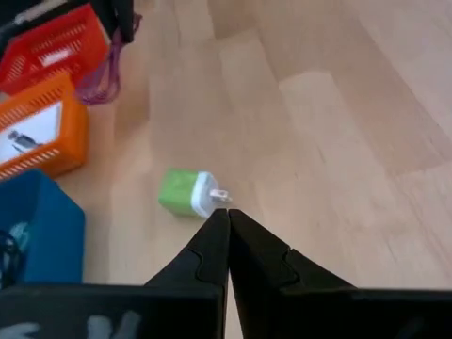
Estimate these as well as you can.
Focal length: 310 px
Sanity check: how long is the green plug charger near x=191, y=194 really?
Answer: That's around 5.7 cm.
